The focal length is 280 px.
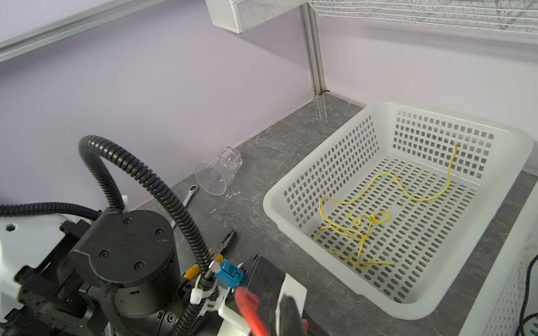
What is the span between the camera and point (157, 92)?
0.664 metres

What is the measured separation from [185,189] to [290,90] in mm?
431

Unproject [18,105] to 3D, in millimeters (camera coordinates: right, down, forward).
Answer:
(-486, -116, 544)

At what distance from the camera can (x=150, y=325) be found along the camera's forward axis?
24.5 cm

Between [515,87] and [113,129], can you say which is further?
[113,129]

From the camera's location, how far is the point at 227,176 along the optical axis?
66.0 cm

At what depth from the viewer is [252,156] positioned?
0.724 meters

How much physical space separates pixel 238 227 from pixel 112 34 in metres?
0.457

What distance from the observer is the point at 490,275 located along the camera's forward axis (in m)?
0.280

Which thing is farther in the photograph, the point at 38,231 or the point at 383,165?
the point at 383,165

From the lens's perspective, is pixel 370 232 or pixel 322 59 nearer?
pixel 370 232

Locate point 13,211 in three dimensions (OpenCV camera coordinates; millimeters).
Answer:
(-229, 36, 257)

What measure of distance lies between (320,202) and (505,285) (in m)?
0.282

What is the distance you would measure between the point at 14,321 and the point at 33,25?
46.5 centimetres

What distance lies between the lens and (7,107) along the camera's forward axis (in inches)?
21.15

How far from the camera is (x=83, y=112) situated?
1.984ft

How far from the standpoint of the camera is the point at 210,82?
2.374ft
